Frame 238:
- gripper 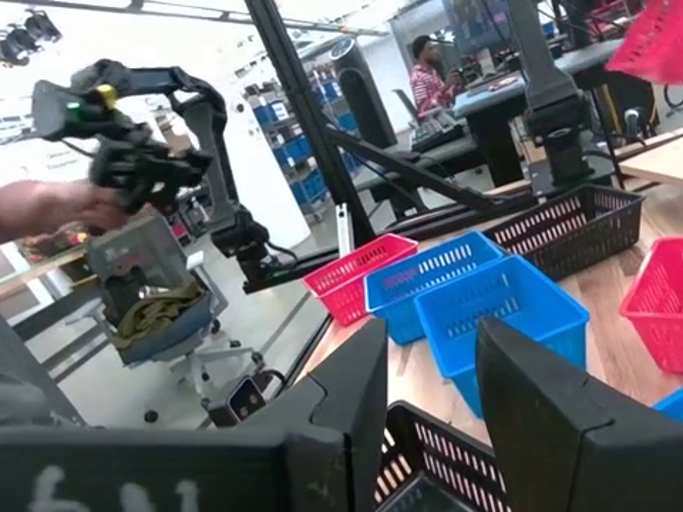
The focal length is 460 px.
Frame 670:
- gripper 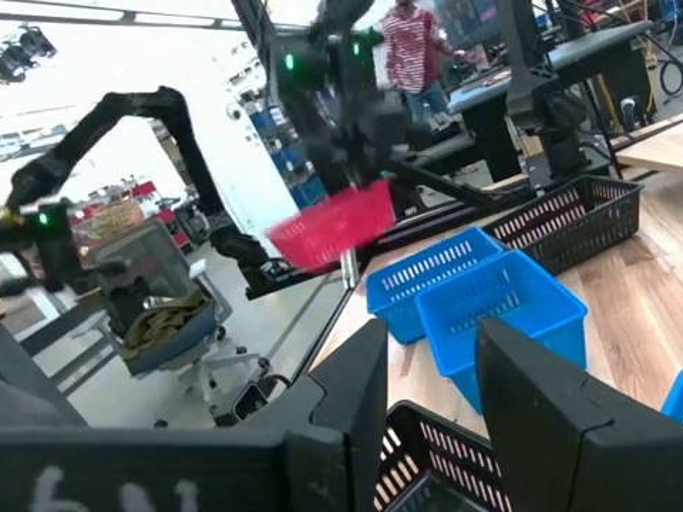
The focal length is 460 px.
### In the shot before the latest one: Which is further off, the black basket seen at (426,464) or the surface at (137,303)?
The surface at (137,303).

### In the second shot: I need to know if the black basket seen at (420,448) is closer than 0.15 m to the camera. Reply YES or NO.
NO.

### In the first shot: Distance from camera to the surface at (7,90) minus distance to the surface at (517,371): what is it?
Roughly 3.50 m.

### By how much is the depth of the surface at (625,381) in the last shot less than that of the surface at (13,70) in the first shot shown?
3.26 m.

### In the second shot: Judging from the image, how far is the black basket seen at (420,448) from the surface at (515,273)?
Roughly 0.24 m.

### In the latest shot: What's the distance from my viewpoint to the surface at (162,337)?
Roughly 2.40 m.

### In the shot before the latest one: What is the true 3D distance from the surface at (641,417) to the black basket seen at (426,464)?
Roughly 0.30 m.

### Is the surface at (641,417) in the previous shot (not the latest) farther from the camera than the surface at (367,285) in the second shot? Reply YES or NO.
NO.

